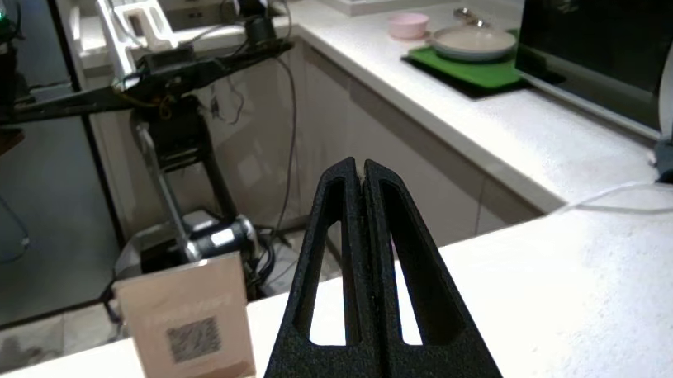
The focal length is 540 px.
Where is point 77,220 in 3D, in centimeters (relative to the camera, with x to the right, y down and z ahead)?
(-80.7, 10.0, 163.8)

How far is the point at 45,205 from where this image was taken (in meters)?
1.57

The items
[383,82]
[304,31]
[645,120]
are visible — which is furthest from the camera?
[304,31]

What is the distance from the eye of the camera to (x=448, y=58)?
1253mm

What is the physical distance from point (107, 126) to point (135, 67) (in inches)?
16.02

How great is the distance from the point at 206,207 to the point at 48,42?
0.65m

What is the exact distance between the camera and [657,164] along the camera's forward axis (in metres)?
0.82

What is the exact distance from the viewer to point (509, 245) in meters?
0.69

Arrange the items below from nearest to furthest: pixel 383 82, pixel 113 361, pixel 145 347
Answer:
pixel 145 347, pixel 113 361, pixel 383 82

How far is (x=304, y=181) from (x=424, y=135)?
0.83m

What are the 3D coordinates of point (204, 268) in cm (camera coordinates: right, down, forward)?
(-10.7, 6.5, 43.1)

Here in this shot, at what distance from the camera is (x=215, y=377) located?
49.6 cm

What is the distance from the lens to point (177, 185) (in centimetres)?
164.7

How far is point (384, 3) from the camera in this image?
5.675ft

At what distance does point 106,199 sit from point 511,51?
1.24 metres

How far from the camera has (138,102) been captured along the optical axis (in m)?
1.25

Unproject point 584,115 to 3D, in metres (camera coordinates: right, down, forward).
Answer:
(0.457, -0.135, 1.014)

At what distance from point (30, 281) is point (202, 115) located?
85.4 centimetres

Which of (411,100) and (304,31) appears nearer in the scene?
(411,100)

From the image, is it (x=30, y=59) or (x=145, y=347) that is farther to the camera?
(x=30, y=59)

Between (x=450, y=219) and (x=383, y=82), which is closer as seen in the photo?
(x=450, y=219)

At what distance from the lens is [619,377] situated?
51.5 centimetres

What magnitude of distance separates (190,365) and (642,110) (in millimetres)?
797
